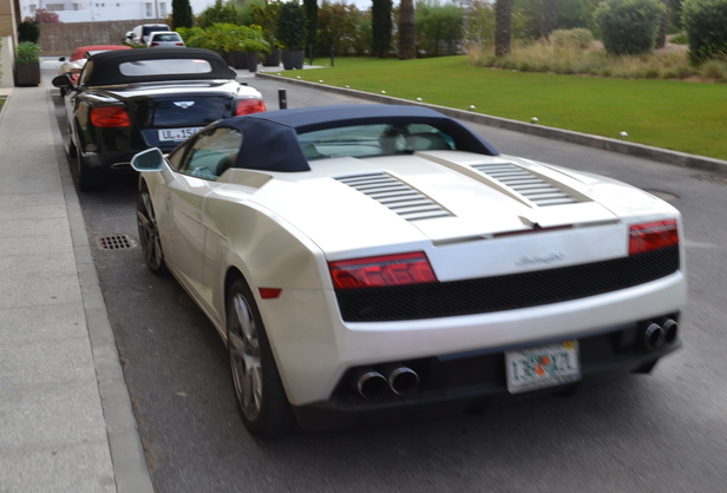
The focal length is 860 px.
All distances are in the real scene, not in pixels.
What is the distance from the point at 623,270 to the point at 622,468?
30.8 inches

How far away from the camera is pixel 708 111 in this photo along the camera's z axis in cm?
1516

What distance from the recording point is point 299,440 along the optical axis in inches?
146

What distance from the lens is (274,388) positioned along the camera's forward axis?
11.3 feet

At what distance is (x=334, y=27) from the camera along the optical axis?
4654 cm

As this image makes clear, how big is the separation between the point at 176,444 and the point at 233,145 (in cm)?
169

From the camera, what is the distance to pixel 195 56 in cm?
1053

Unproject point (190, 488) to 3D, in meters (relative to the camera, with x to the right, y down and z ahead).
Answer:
(-0.67, 0.95, 3.35)

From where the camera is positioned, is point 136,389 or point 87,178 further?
point 87,178

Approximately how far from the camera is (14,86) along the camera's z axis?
28469 mm

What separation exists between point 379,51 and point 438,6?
3.64 metres

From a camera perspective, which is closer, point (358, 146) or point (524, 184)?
point (524, 184)

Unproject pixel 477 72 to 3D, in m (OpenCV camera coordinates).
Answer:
(3.59, -5.49, 27.05)

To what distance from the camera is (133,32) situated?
5267 centimetres

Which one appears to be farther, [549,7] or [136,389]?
[549,7]

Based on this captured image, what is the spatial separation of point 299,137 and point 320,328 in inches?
67.5

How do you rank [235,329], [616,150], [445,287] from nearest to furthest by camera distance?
[445,287] → [235,329] → [616,150]

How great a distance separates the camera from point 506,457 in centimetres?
351

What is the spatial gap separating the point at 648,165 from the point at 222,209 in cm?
829

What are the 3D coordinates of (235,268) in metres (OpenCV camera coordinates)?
(-0.57, 0.10, 3.84)

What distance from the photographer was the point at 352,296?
3.11 metres

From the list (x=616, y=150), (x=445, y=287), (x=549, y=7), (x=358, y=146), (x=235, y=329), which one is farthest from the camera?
(x=549, y=7)

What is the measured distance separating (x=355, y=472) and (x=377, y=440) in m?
0.29
